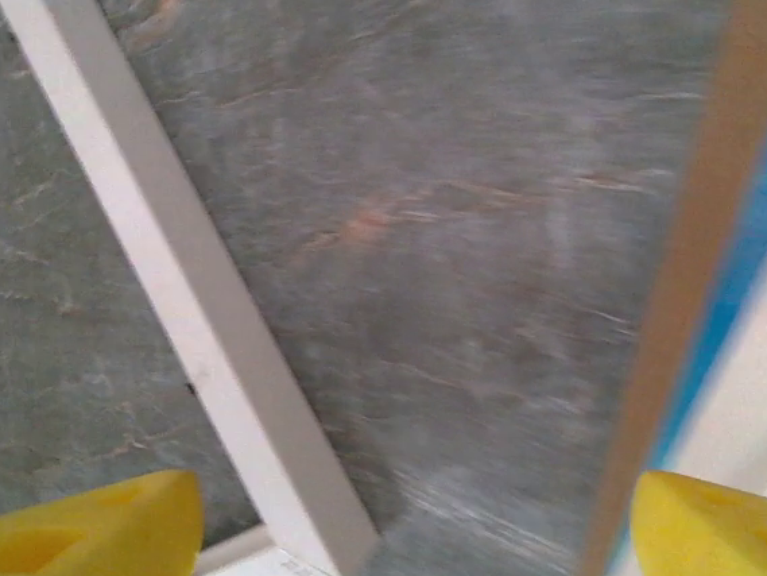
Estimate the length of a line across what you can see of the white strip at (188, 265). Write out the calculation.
Physical size ~ 2.9 cm
Edge pixels: (146, 288), (224, 247)
Size in pixels = sqrt((224 - 146)**2 + (288 - 247)**2) = 88 px
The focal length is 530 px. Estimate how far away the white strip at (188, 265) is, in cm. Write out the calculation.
Depth = focal length * physical size / size in pixels = 530 * 2.9 / 88 = 17.5 cm
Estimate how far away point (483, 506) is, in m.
0.164
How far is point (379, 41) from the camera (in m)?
0.157
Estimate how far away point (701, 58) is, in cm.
12.4
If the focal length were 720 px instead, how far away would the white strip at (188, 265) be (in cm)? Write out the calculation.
Depth = focal length * physical size / size in pixels = 720 * 2.9 / 88 = 23.7 cm
